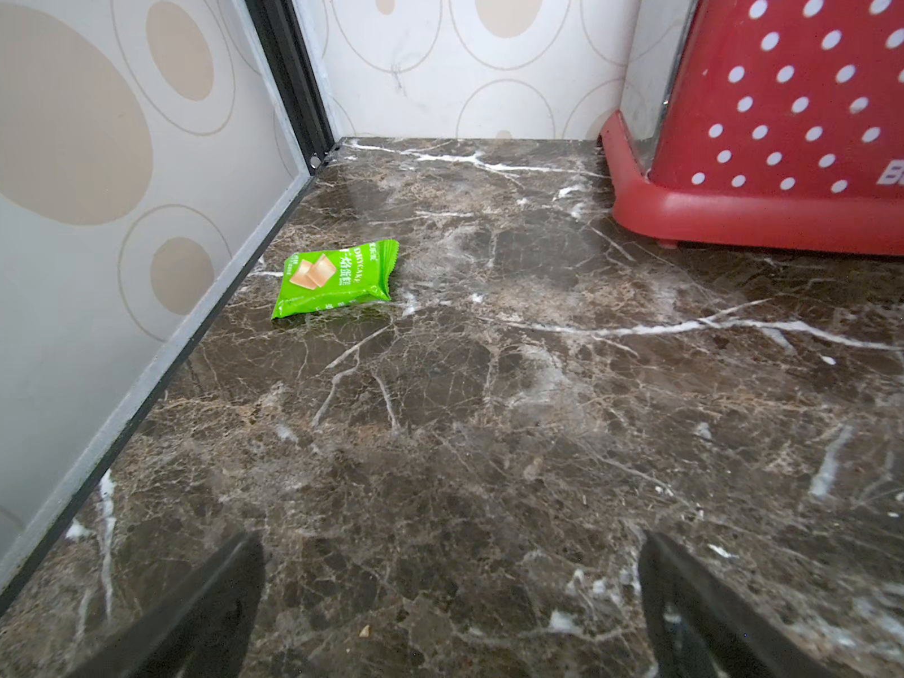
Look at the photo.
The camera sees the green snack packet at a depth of 245 mm.
